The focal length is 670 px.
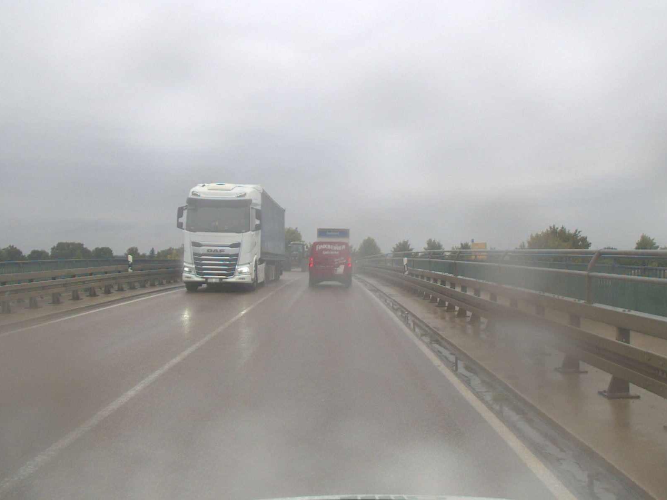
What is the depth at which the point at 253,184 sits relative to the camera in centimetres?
2775

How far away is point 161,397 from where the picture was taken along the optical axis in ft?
22.5

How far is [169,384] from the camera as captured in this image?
7.44 metres

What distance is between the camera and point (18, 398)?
22.5 ft

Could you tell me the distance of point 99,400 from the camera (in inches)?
262

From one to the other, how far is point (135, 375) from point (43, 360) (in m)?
1.86

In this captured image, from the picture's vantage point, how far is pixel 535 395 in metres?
6.61

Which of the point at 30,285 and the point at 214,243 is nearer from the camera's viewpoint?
the point at 30,285

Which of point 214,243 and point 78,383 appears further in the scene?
point 214,243

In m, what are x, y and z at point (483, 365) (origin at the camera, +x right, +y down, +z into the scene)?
(1.89, 1.38, 8.42)

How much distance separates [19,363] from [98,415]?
329 centimetres

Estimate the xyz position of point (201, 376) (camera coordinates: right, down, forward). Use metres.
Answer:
(-1.54, 1.41, 7.95)

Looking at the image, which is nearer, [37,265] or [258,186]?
[37,265]

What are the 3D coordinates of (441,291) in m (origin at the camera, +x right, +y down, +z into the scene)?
(2.60, 0.94, 16.08)

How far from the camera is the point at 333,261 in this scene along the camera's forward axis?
91.0ft

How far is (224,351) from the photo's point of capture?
986cm

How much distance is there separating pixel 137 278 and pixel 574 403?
773 inches

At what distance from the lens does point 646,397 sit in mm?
6304

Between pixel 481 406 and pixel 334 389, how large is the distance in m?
1.66

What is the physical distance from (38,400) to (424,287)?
43.9 feet

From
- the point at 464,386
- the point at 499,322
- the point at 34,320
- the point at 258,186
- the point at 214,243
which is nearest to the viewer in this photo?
the point at 464,386

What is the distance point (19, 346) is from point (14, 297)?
14.7 feet

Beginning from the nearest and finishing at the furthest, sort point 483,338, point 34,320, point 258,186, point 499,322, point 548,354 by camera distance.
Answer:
point 548,354, point 483,338, point 499,322, point 34,320, point 258,186
